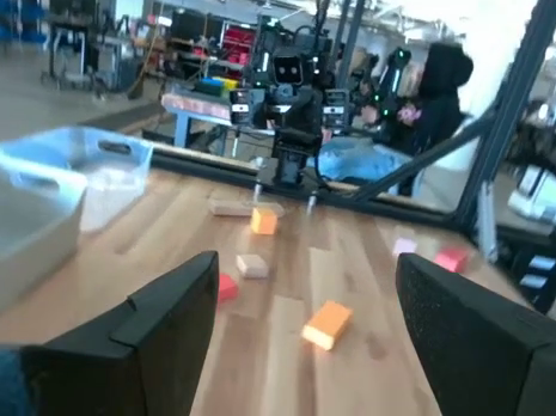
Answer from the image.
**Question:** To slide the orange block at 323,330 toward the red block at 453,254, which way should I push it, left or right, from the camera's view?
**Answer:** right

**Question:** Sweeping across the picture rightward, which of the red block at 453,254 or the orange block at 323,330 gets touched first?
**Answer:** the orange block

